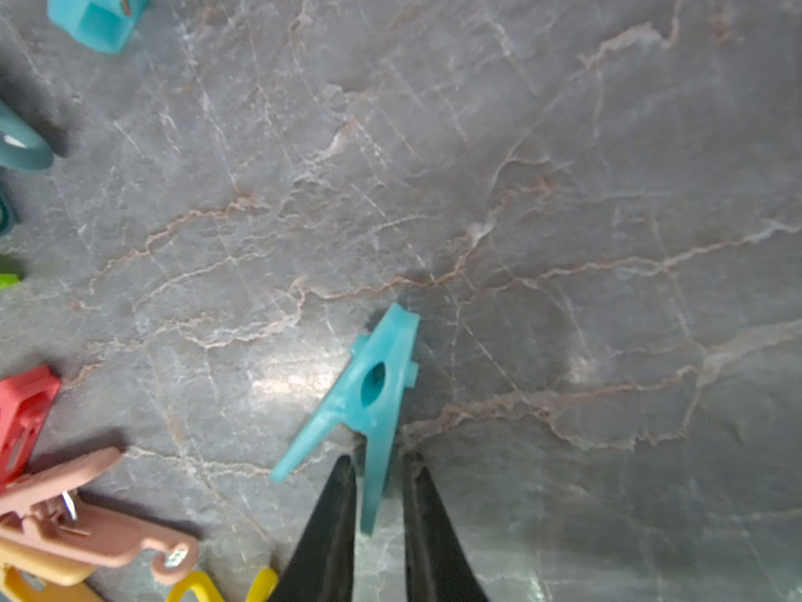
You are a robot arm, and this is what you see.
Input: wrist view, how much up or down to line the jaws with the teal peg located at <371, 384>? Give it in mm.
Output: 26 up
